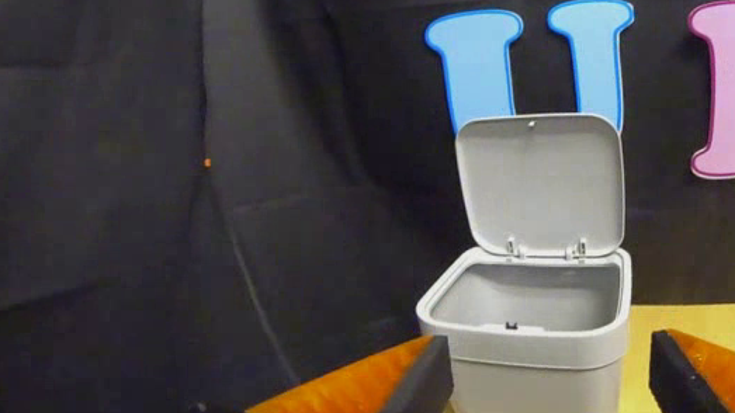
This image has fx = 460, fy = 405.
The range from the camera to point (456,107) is 28 in.
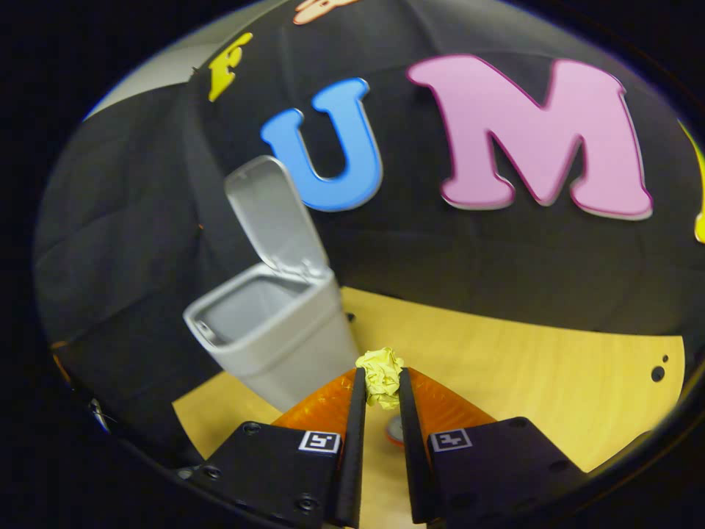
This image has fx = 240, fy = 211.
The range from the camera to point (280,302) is 19 in.
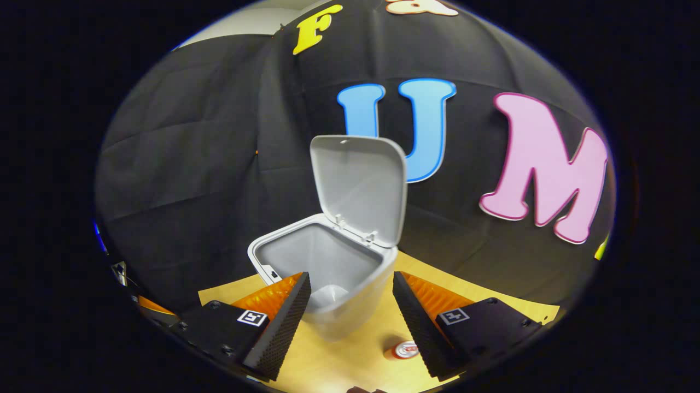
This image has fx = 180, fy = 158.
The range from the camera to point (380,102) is 16 in.
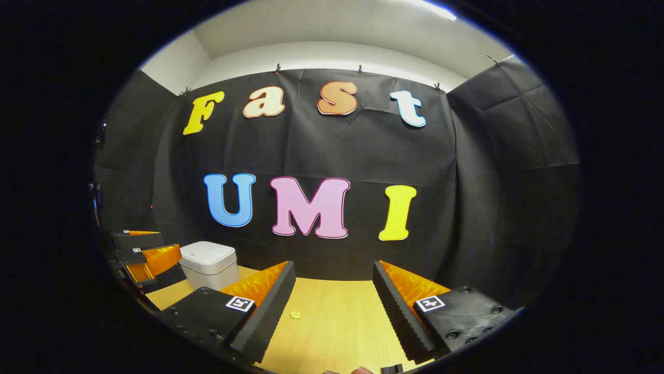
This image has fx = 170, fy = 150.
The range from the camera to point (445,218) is 30 in.
